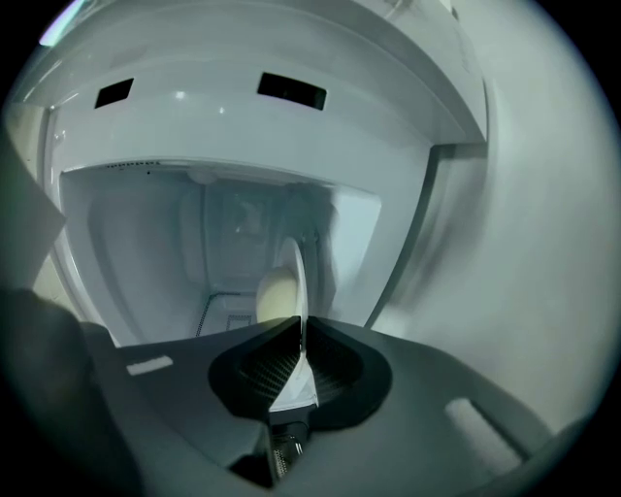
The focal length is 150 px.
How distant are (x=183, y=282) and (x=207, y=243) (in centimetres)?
9.5

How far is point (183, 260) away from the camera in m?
0.232

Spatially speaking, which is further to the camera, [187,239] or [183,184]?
[187,239]

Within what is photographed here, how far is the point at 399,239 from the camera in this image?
3.38 inches

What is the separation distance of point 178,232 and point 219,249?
10.2cm

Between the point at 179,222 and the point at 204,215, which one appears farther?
the point at 204,215

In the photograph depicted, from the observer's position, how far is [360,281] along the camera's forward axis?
3.61 inches

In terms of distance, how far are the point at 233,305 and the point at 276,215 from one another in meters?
0.238

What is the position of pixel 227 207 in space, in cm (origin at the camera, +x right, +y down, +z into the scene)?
(-16.4, -7.8, 27.0)

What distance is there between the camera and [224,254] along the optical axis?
1.020 feet

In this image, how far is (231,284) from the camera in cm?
34.0

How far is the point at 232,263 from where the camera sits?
12.90 inches

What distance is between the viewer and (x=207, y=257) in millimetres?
288

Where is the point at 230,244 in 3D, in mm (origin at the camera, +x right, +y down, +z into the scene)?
(-176, -4, 308)

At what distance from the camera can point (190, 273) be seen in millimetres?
255

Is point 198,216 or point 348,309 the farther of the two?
point 198,216

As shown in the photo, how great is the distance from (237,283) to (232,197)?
8.35 inches
